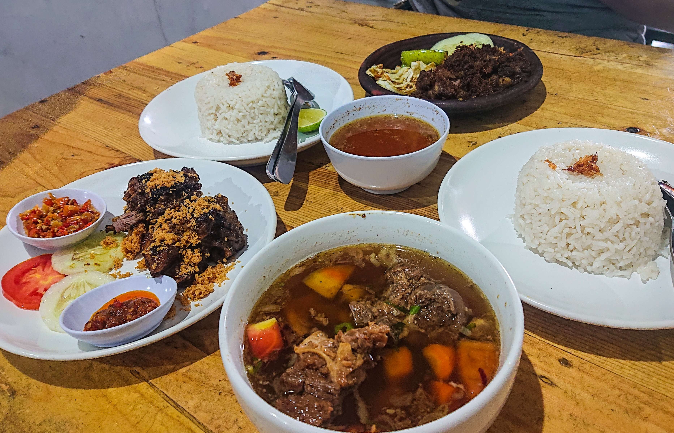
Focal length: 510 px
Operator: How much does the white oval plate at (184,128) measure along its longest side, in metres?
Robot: 0.240m
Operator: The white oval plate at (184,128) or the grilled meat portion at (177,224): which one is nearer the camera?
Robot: the grilled meat portion
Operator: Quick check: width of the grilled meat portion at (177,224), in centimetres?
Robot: 9.5cm
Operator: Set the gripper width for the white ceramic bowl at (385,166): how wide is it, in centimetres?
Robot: 10.3cm
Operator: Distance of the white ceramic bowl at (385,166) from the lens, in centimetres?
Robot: 41.2cm
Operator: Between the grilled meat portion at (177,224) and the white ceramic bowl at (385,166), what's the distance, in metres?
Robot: 0.169m
